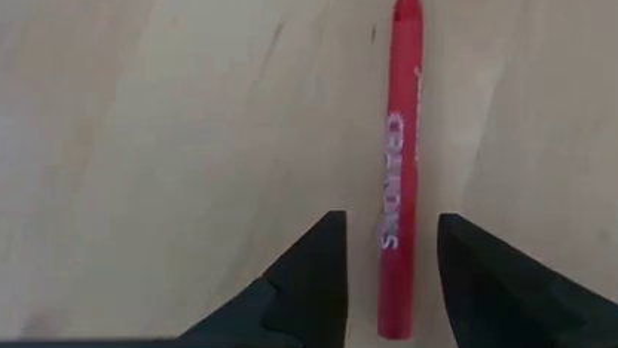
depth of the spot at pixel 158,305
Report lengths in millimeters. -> 127
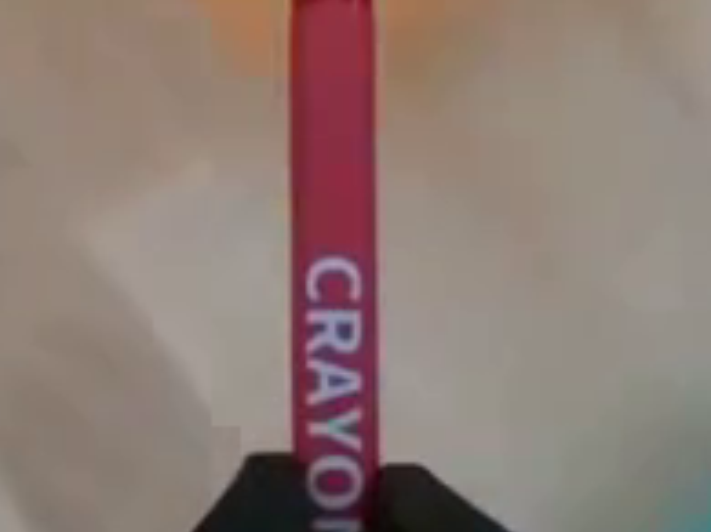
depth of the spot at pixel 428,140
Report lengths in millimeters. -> 298
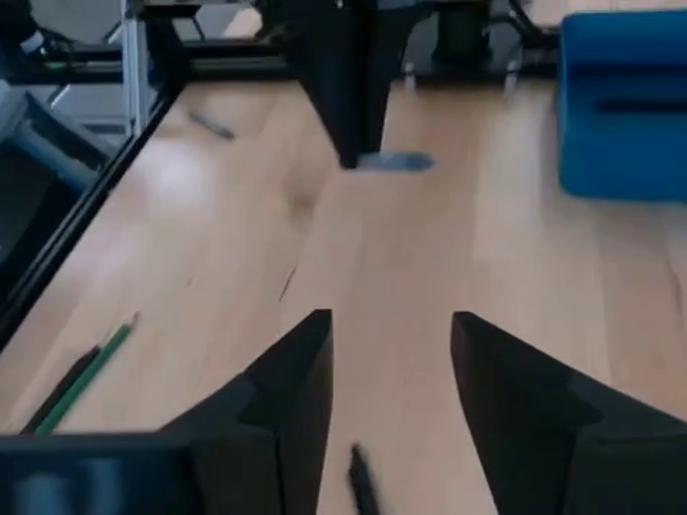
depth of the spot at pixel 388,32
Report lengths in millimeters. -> 213
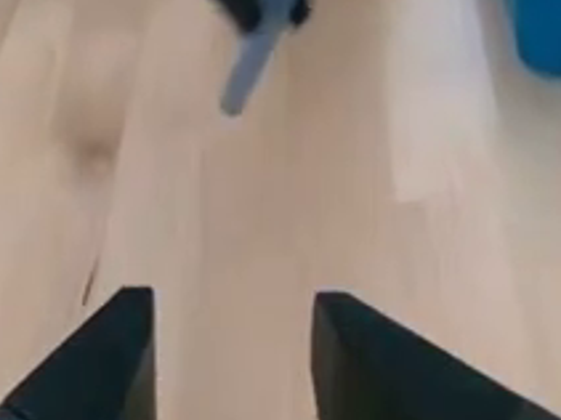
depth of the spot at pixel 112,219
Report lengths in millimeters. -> 432
